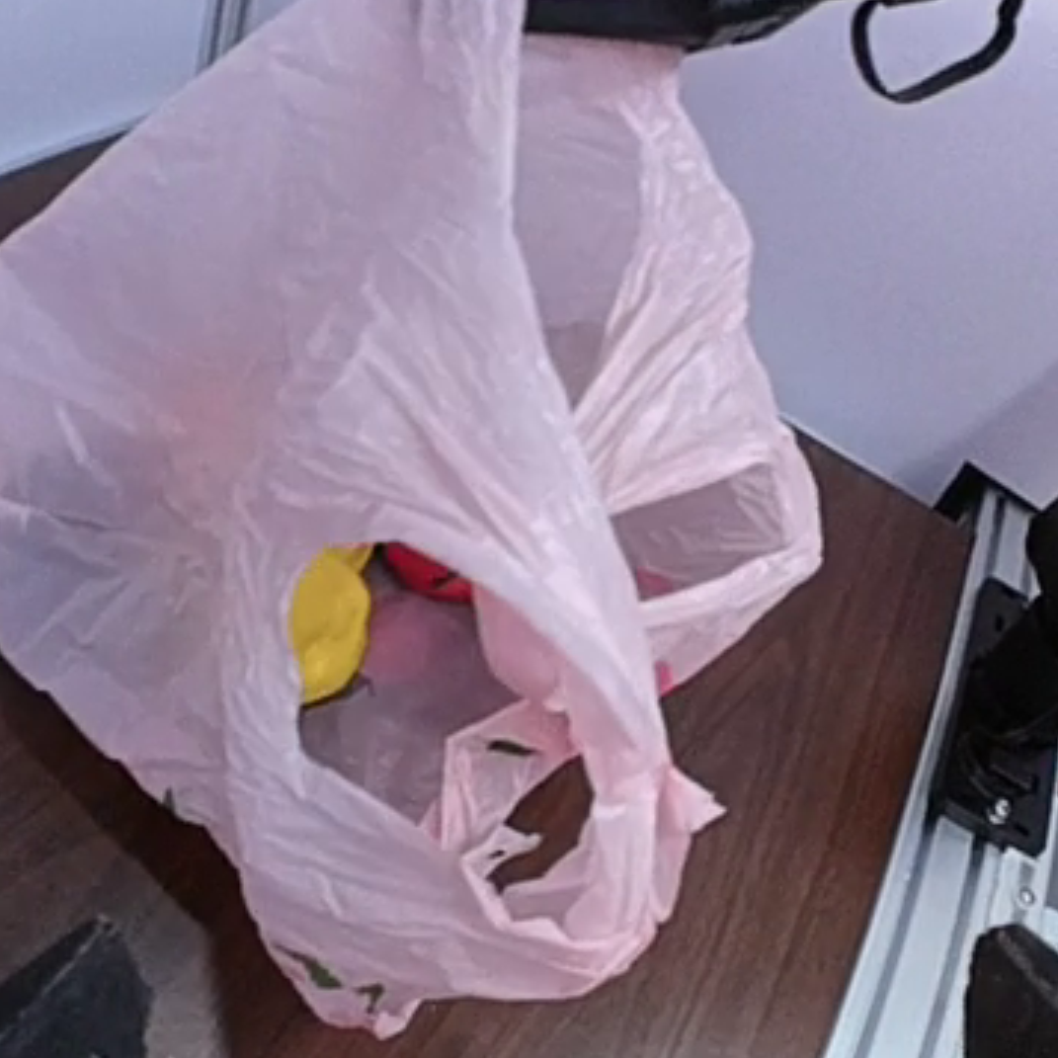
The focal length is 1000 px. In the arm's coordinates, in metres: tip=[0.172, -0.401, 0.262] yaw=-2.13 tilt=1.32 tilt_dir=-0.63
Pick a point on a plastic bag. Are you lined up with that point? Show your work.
Plastic bag: at (410, 283)
Spot straight below the gripper: below the picture
Error right in the picture ≈ -0.031 m
Error up in the picture ≈ 0.154 m
Picture right, in the arm's axes = (cos(yaw), sin(yaw)) = (cos(-2.13), sin(-2.13)) = (-0.531, -0.848)
Picture up, in the arm's axes = (-sin(yaw), cos(yaw)) = (0.848, -0.531)
Move = error right × picture right + error up × picture up = -0.031 × (-0.531, -0.848) + 0.154 × (0.848, -0.531) = (0.147, -0.055) m
Goal = tip + move = (0.172, -0.401) + (0.147, -0.055) = (0.319, -0.456) m
Length of the move = √(0.147² + (-0.055)²) = 0.157 m
Lined up (within 0.02 m)? 0.157 ≥ 0.02, so no
